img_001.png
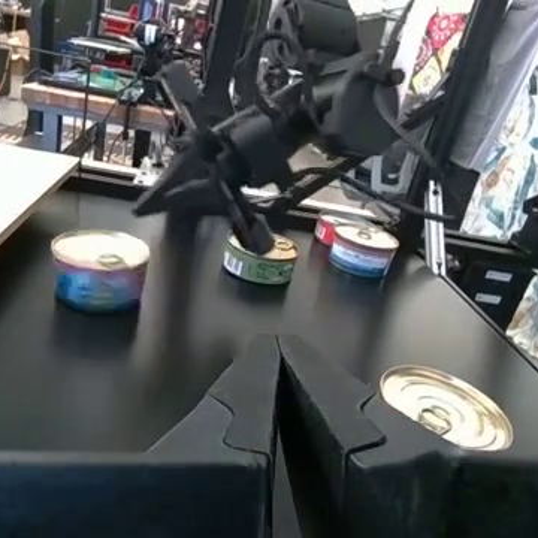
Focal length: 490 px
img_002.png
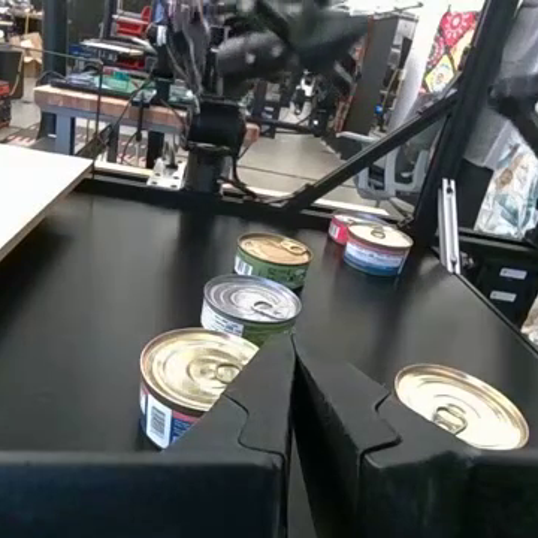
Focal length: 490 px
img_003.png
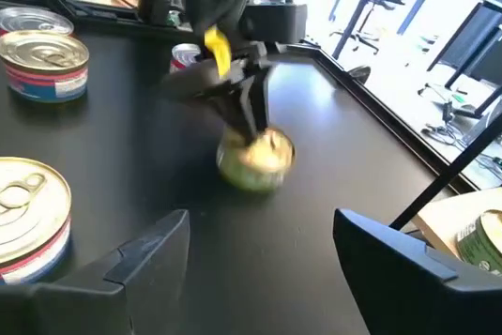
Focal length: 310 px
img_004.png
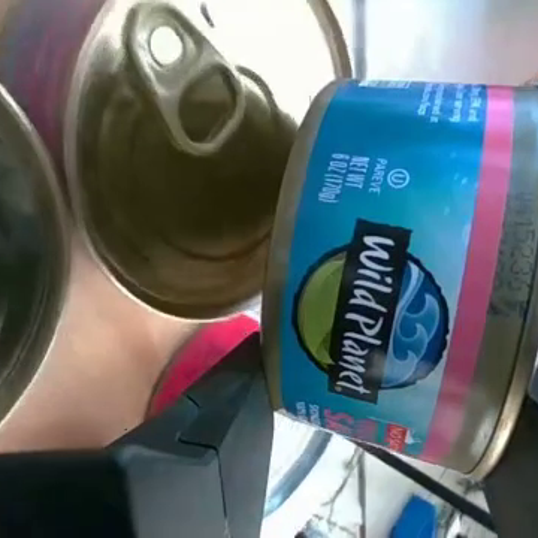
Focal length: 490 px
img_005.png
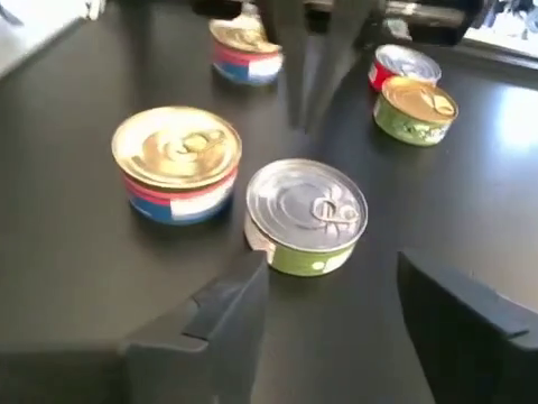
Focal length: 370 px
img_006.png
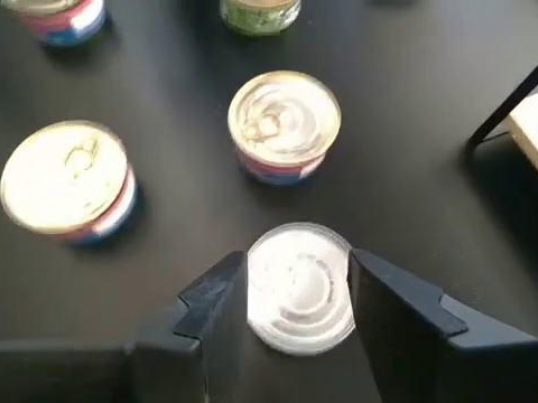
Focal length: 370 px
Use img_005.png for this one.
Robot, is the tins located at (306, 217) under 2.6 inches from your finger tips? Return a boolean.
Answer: false
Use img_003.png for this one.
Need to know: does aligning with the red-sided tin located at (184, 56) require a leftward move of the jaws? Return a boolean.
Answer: true
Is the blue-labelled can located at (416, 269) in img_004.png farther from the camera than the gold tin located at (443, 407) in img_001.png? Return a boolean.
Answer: false
